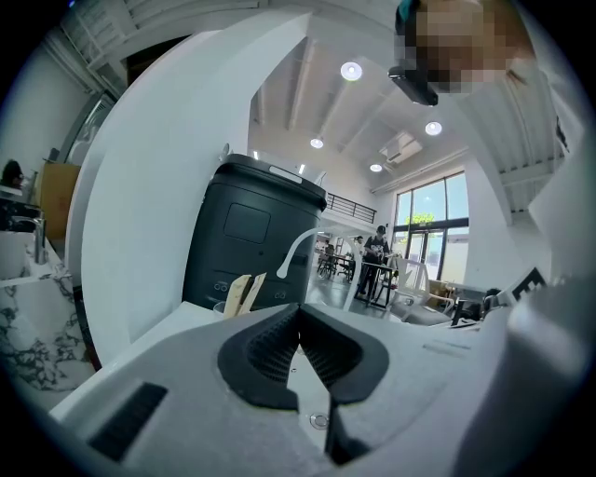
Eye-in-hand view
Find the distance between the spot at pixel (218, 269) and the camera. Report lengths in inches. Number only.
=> 18
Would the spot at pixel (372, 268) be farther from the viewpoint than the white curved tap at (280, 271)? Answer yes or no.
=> yes
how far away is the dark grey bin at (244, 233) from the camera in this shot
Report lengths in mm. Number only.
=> 496
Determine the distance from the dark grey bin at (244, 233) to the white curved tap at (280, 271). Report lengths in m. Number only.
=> 0.21
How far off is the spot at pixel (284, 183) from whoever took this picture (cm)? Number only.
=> 52
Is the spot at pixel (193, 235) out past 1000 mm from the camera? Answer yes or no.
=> no
